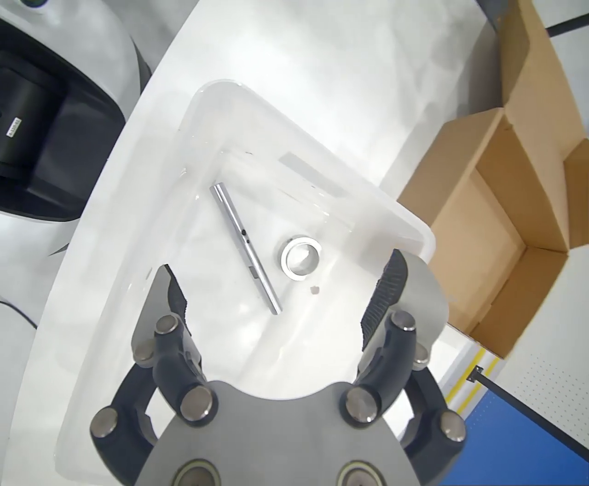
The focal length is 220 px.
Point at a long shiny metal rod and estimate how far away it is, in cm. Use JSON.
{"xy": [219, 191], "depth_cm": 21.2}
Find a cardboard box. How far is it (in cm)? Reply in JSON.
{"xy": [499, 186], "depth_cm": 29.0}
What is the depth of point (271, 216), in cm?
23.6
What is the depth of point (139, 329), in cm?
8.6
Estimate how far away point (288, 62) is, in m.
0.20
